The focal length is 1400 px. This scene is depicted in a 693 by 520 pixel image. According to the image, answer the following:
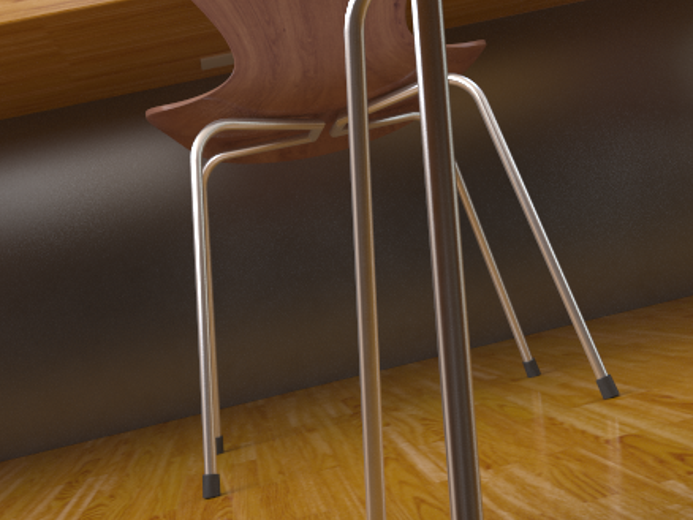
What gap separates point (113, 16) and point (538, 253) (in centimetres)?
98

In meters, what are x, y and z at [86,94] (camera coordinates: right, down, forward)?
(-0.42, -0.27, 2.31)

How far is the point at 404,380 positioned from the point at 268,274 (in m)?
0.38

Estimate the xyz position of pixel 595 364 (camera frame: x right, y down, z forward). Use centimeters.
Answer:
(25, 11, 141)

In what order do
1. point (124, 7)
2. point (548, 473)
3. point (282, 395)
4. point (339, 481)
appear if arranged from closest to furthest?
1. point (548, 473)
2. point (339, 481)
3. point (124, 7)
4. point (282, 395)

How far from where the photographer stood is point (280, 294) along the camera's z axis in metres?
2.41

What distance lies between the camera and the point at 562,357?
75.6 inches

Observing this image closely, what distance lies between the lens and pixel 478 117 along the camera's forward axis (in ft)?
8.04

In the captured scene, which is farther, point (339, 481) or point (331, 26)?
point (331, 26)

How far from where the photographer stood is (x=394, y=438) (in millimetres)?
1496

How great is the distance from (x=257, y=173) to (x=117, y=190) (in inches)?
9.3

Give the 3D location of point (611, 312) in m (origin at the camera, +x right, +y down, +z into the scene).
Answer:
(0.47, 0.09, 2.46)

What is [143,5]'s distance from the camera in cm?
173

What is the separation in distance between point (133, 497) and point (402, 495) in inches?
18.8

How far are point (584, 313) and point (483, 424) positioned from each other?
105 cm

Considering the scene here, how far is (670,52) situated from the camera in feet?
8.14

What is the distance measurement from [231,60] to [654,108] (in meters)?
0.76

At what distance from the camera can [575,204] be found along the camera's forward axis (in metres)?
2.46

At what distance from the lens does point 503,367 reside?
1.98 meters

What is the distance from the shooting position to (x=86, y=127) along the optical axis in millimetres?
2395

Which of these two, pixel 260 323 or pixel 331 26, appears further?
pixel 260 323

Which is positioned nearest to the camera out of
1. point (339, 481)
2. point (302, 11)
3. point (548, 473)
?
point (548, 473)

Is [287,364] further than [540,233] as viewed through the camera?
Yes
